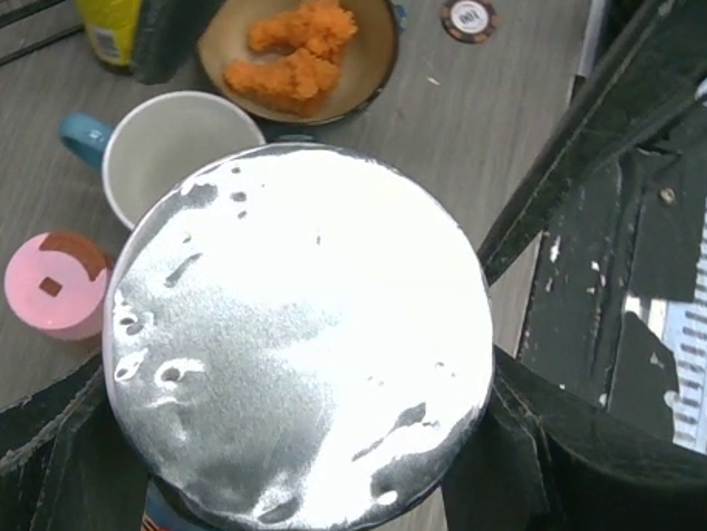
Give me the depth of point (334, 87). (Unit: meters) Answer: Around 0.420 meters
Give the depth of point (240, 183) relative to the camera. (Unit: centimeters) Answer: Around 9.6 centimeters
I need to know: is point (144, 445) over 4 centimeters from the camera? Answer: Yes
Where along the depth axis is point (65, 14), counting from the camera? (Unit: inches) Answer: Around 17.3 inches
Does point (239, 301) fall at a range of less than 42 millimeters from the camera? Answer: No
